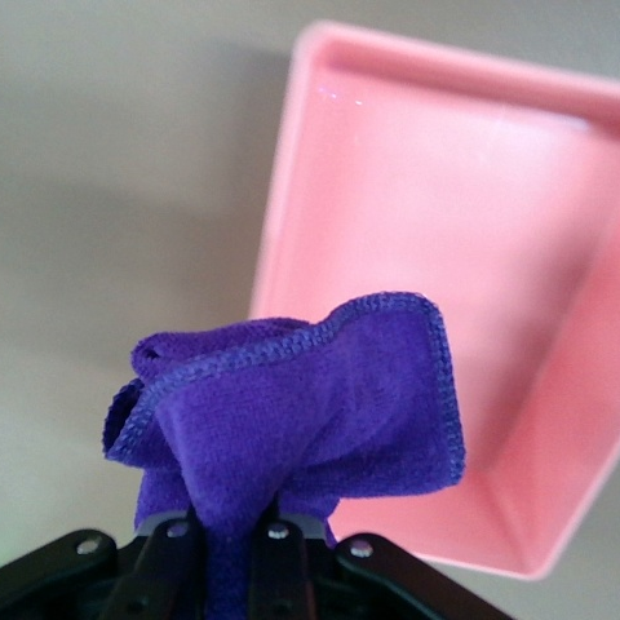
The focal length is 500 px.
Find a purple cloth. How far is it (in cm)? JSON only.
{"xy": [239, 413], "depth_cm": 12.3}
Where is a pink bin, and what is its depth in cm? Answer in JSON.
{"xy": [506, 190], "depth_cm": 34.1}
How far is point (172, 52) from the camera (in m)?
0.324
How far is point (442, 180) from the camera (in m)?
0.342
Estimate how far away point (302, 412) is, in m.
0.130
